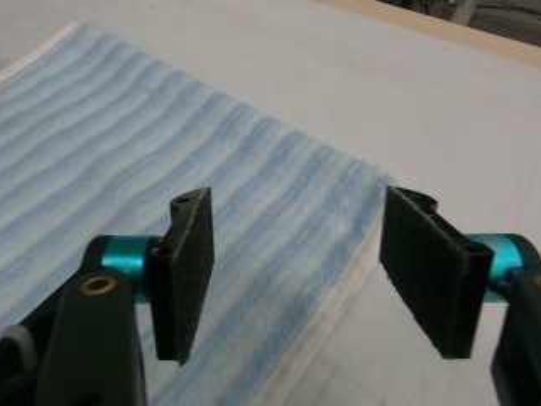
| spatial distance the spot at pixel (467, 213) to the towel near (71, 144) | 22.4 centimeters |
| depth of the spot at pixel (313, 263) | 17.0 centimeters |
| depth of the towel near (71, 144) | 21.6 centimeters |
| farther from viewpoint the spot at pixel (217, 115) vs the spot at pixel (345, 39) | the spot at pixel (345, 39) |
